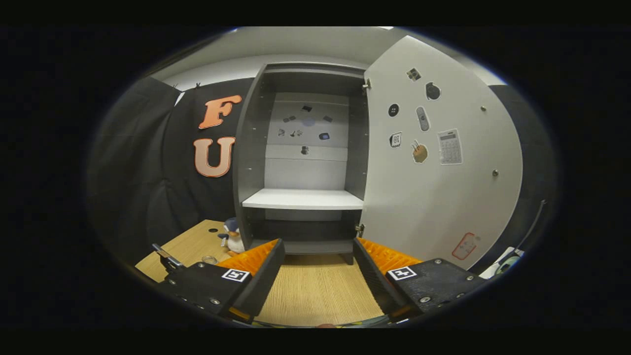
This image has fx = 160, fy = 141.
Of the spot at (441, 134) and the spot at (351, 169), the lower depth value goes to the spot at (441, 134).
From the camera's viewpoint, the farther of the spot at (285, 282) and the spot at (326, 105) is the spot at (326, 105).
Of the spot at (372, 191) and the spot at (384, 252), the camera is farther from the spot at (372, 191).
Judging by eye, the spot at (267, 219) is 775 mm from the camera.
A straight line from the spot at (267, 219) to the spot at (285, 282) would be 430 mm long.
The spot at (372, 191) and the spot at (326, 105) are 561 mm apart.
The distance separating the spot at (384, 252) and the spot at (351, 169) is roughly 591 mm.
